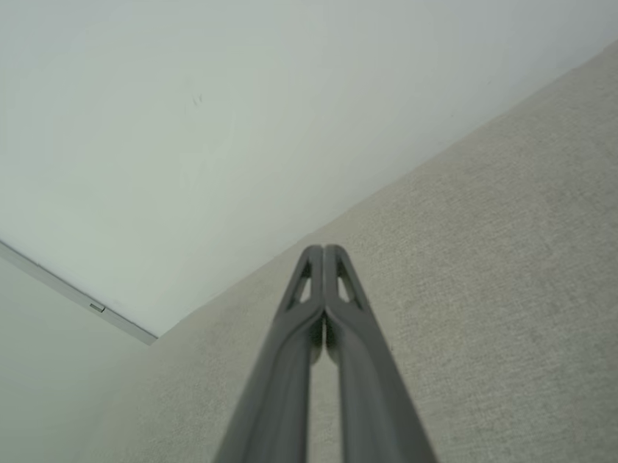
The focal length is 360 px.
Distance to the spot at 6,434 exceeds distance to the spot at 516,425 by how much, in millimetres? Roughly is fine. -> ~555 mm
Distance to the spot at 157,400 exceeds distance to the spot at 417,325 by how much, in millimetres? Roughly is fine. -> ~239 mm
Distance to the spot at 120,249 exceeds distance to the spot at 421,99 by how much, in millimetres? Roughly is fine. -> ~286 mm
